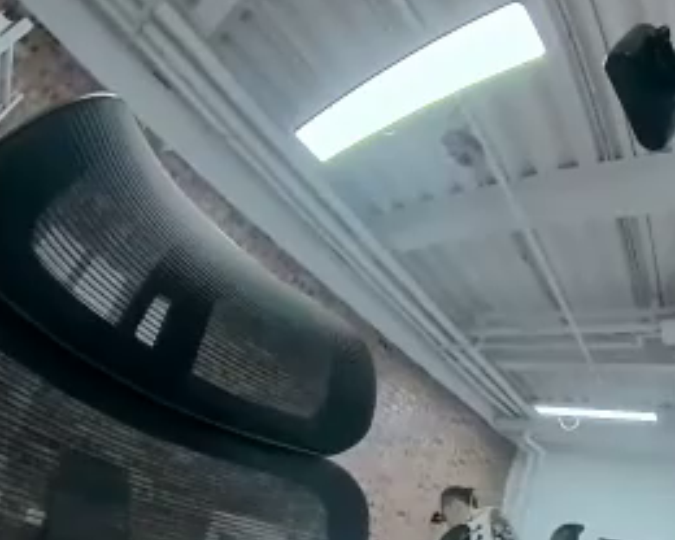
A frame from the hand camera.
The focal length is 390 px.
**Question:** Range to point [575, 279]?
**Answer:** About 2.39 metres

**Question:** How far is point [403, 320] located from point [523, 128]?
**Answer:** About 1.84 metres

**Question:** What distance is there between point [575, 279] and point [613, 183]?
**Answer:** About 0.97 metres

